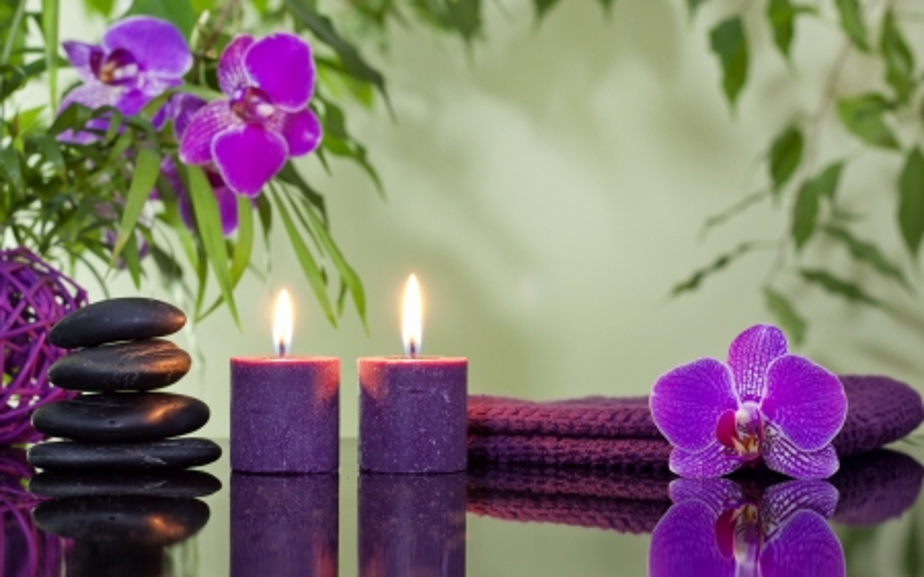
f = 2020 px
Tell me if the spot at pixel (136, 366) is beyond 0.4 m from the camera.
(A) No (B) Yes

(B)

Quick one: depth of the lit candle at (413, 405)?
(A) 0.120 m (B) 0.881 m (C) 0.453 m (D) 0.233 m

(B)

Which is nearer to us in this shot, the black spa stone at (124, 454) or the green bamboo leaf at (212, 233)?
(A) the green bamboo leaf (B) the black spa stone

(B)

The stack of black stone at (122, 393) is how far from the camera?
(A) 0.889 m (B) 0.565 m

(A)

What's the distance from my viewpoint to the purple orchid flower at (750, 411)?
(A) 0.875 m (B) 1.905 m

(A)

